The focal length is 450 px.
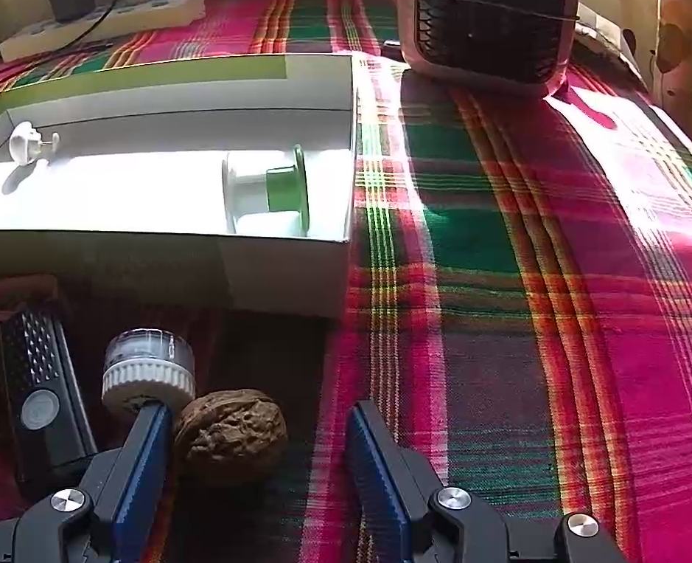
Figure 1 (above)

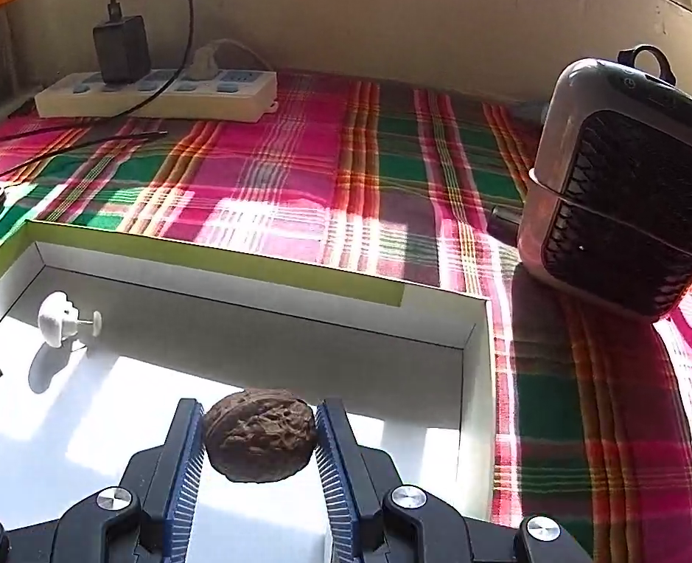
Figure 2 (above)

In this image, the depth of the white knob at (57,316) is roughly 17.7 centimeters.
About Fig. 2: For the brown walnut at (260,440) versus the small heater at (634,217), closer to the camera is the brown walnut.
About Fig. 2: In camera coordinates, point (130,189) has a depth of 28.7 centimeters.
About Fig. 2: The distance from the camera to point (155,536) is 6.6 centimeters.
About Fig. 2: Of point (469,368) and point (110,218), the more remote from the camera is point (110,218).
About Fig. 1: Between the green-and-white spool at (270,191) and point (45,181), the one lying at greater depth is point (45,181).
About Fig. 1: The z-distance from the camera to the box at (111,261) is 13.4 centimeters.
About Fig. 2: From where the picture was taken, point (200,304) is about 21.5 centimeters away.
